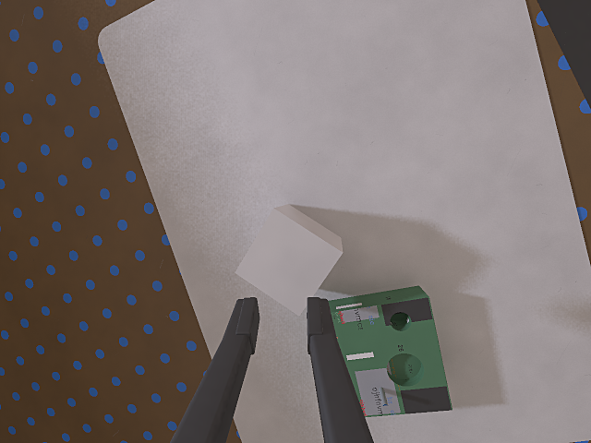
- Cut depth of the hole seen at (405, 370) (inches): 0.3 inches
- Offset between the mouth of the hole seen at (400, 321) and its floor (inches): 0.6 inches
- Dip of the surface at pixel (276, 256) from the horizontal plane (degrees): 0 deg
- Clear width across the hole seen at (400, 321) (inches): 0.6 inches
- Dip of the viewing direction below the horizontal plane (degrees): 79 deg
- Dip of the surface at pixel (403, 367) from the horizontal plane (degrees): 0 deg
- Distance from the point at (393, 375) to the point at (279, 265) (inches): 5.4 inches
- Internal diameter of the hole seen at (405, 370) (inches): 1.1 inches
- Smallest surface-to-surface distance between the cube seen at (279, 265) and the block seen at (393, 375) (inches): 0.7 inches
